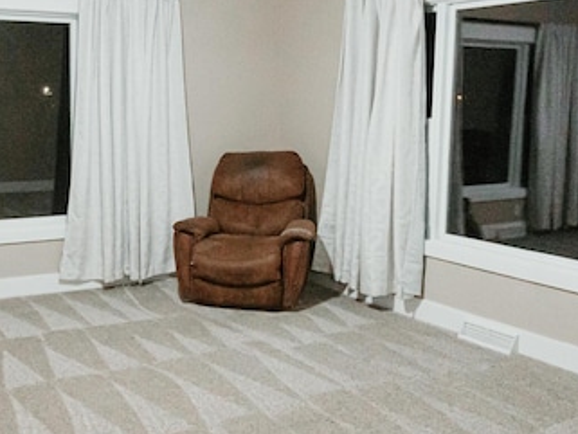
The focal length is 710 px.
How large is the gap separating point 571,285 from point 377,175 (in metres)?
1.33

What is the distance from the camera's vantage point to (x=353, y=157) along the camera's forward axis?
487cm

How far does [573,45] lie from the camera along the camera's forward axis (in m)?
4.80

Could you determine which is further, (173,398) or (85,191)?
(85,191)

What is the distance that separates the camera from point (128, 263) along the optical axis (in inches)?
199

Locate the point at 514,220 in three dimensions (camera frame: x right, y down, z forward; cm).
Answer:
(158, 2, 539)

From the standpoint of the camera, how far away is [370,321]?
463cm

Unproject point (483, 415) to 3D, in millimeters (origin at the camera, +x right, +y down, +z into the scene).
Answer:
(840, 872, 3323)

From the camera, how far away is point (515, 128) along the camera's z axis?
5341 millimetres

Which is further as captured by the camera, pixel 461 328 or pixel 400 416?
pixel 461 328

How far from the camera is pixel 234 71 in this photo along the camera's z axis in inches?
219

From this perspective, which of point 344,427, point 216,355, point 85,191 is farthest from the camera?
point 85,191

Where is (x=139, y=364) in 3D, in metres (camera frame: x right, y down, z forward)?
(-0.78, 0.77, 3.65)

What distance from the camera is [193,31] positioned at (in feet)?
17.4

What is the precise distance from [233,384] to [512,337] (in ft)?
5.39

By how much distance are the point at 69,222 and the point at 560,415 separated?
3.21m

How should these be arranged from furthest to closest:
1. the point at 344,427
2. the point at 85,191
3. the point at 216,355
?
the point at 85,191 → the point at 216,355 → the point at 344,427

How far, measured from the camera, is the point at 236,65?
557 cm

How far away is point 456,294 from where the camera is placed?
4.53 metres

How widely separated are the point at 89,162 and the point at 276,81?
5.72ft

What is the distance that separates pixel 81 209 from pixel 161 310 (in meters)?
0.93

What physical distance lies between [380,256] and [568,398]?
148 cm

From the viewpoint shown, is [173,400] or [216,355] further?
[216,355]
